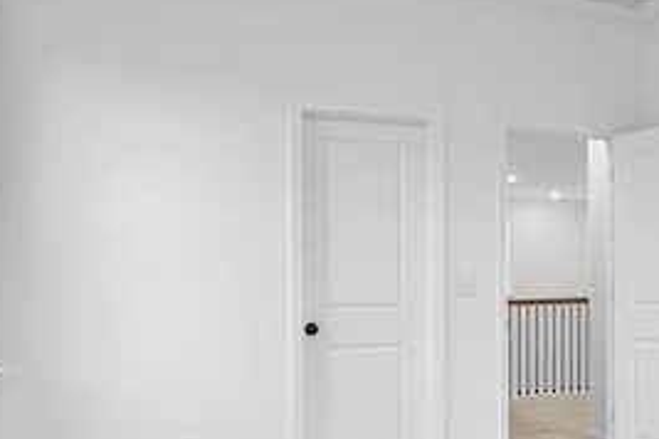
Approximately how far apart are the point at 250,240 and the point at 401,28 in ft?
4.56

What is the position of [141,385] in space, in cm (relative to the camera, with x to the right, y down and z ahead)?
(-84, 78, 370)

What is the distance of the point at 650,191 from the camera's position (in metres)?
4.22

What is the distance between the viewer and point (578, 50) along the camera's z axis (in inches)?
177

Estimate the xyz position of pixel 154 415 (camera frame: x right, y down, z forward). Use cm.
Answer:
(-79, 92, 370)

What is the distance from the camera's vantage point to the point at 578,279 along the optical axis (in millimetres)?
12286

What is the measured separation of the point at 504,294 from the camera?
425 centimetres

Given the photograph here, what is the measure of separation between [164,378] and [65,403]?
1.38 ft

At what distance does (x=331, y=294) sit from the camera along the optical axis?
4.09 meters

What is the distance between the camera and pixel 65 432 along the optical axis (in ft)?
11.9

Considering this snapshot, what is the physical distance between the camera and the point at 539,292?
12035mm

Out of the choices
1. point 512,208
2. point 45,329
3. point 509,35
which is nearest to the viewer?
point 45,329

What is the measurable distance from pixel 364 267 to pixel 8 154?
172 cm

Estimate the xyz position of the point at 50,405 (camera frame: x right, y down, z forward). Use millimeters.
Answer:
(-1207, 838, 3613)

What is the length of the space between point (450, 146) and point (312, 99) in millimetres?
790

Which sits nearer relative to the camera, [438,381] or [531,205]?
[438,381]

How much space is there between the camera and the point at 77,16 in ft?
12.3

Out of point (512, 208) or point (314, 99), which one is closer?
point (314, 99)

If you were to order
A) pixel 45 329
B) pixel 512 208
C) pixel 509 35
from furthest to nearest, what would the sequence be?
pixel 512 208, pixel 509 35, pixel 45 329

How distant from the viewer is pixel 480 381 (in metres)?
4.17

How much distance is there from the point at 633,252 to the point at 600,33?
4.44 feet

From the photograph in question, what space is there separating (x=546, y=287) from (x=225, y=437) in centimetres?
926

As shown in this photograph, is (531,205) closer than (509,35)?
No
